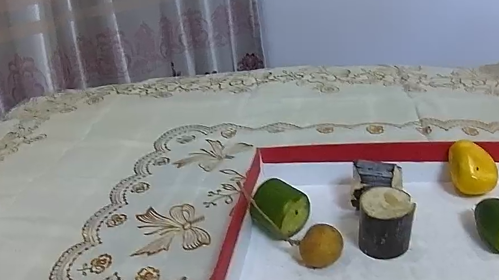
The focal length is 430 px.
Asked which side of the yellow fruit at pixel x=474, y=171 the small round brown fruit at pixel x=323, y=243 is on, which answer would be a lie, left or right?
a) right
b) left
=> a) right
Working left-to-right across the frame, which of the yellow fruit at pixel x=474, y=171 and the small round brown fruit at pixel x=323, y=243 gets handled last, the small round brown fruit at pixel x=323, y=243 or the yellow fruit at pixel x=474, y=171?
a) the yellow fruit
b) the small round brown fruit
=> a) the yellow fruit
